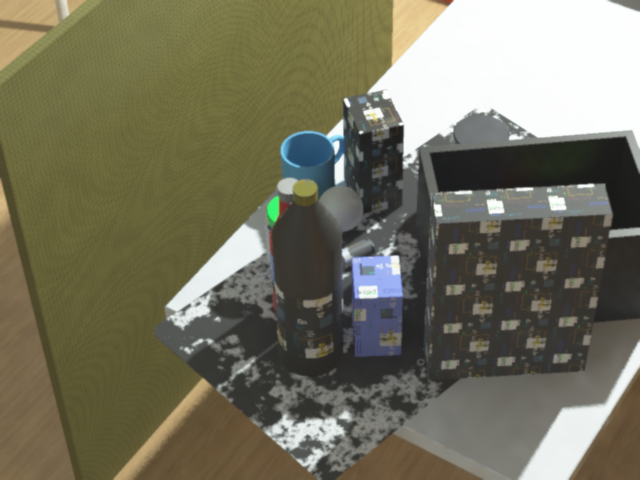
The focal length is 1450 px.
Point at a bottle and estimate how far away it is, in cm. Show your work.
Location: (308, 284)
Opposite edges: (274, 278), (342, 277)
Size in the image = √((342 - 274)² + (278 - 277)²) = 68 px
Actual size ≈ 8.6 cm
Distance from the camera = focal length × actual size / size in the image = 1450 × 8.6 / 68 = 183.4 cm
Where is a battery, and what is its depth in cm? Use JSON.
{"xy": [357, 250], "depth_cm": 207.5}
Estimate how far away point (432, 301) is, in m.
1.825
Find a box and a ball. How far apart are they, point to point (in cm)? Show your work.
Box: at (373, 150), depth ≈ 207.1 cm
Ball: at (343, 206), depth ≈ 208.7 cm
Offset in the image plane ≈ 9.0 cm
Depth offset = 208.7 - 207.1 = 1.6 cm
Straight-line distance = √(offset in the image plane² + depth offset²) = √(9.0² + 1.6²) = 9.1 cm
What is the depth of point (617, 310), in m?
1.991
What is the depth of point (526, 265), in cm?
178.6
